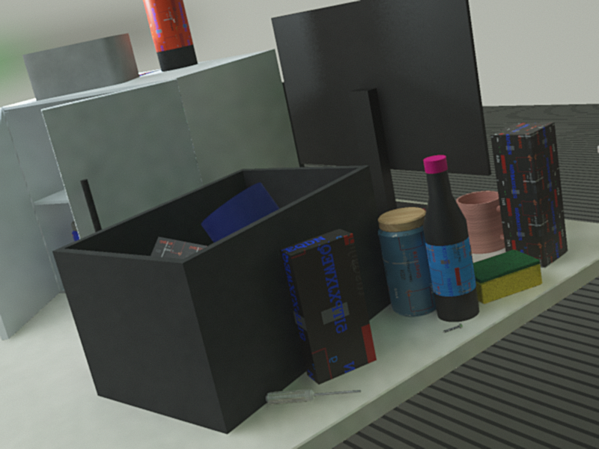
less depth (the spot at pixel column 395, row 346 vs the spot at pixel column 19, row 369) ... The spot at pixel column 395, row 346.
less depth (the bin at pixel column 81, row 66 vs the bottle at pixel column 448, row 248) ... The bottle.
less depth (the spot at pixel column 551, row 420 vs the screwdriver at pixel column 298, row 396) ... The screwdriver at pixel column 298, row 396.
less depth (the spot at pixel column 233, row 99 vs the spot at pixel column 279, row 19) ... The spot at pixel column 233, row 99.
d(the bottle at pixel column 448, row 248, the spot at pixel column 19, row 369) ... 0.71 m.
